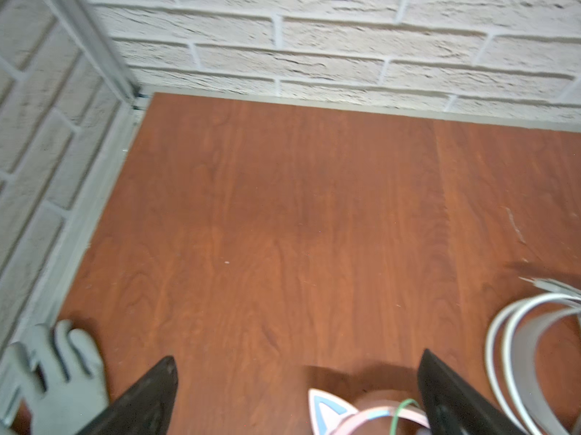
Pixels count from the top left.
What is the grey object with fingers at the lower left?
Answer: It is a grey glove.
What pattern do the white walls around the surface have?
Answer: Brick
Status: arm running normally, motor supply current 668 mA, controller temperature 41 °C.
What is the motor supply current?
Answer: The motor supply current is 668 mA.
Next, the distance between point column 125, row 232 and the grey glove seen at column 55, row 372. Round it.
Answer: 0.17 m
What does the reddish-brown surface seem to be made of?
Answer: Wood
